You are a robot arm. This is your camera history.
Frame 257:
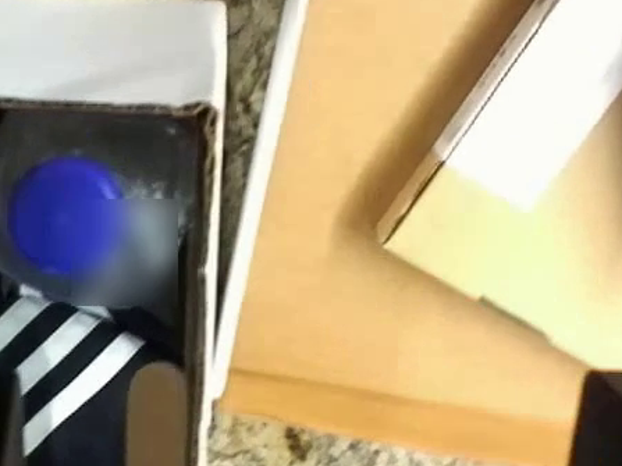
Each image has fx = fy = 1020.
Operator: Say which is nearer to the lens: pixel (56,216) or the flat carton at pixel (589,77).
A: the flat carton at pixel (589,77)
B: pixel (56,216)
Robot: B
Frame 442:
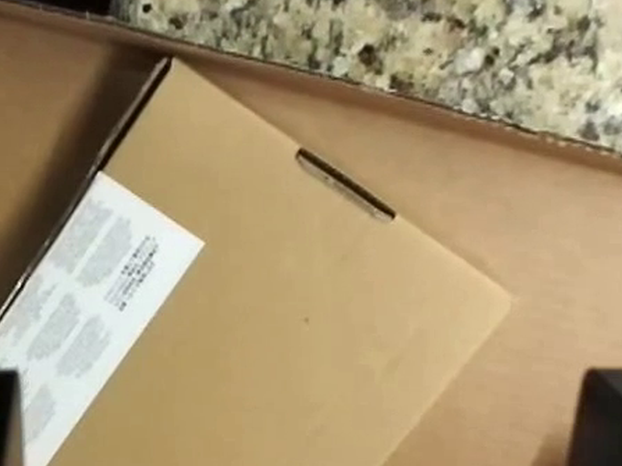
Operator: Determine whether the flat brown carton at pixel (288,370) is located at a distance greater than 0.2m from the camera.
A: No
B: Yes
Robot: B
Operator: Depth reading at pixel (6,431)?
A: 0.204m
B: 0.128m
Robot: B
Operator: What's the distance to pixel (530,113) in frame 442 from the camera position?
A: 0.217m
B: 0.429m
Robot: B
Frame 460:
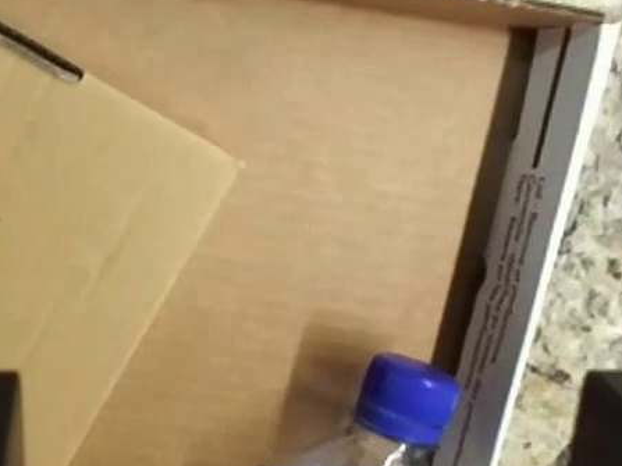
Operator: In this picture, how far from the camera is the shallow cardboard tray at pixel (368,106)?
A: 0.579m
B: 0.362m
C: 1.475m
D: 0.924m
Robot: B
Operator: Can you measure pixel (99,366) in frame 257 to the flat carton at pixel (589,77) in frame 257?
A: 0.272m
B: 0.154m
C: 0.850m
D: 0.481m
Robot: A
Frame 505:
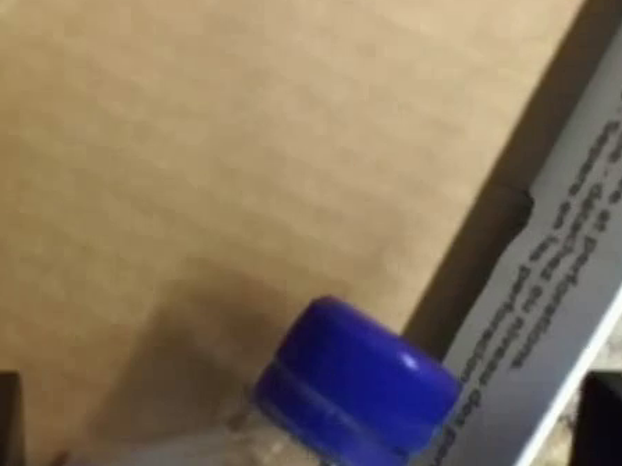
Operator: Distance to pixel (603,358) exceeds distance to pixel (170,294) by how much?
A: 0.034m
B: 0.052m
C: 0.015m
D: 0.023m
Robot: A
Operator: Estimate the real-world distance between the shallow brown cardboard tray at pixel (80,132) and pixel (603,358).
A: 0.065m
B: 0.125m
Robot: B
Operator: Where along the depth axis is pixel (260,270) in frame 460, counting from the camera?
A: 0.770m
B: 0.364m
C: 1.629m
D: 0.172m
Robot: B
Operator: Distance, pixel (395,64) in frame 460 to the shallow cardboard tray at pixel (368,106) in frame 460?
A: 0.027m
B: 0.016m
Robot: B
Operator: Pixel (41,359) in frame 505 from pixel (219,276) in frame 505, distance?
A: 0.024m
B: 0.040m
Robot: B
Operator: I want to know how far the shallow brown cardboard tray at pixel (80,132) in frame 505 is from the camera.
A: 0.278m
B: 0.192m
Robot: B
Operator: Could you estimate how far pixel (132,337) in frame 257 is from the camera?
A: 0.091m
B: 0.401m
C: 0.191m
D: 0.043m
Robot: B
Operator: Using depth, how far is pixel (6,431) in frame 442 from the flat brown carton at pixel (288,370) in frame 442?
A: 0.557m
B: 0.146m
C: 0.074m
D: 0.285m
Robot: D
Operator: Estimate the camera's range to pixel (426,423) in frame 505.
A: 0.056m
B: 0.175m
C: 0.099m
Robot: B
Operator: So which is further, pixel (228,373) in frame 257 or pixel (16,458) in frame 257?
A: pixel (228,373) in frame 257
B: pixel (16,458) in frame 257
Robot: A
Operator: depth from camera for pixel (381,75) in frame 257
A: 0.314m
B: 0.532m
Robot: B
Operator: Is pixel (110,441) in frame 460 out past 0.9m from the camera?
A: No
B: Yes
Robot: A
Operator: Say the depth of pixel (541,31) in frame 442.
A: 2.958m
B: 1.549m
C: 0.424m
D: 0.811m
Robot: C
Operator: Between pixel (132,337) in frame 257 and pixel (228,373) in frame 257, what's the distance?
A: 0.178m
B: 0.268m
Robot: A
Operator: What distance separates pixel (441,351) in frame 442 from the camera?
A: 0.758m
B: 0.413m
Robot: B
